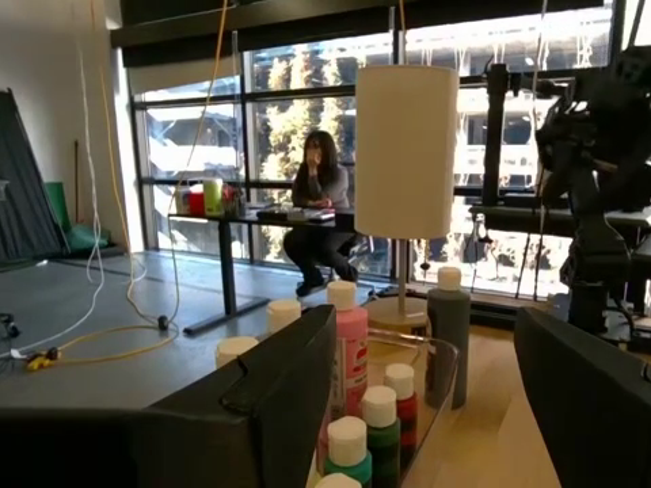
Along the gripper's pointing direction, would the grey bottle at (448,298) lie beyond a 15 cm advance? Yep
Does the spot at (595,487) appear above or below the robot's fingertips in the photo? Below
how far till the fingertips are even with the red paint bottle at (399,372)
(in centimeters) 22.6 cm
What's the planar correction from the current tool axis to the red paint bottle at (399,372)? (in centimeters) Right by 0.2 cm / down by 17.6 cm
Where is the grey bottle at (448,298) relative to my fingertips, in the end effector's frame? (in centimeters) Right by 5.9 cm / down by 16.2 cm / forward by 34.1 cm
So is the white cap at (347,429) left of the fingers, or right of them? Left
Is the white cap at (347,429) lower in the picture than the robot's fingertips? Yep
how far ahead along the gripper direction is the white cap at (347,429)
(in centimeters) 14.6 cm
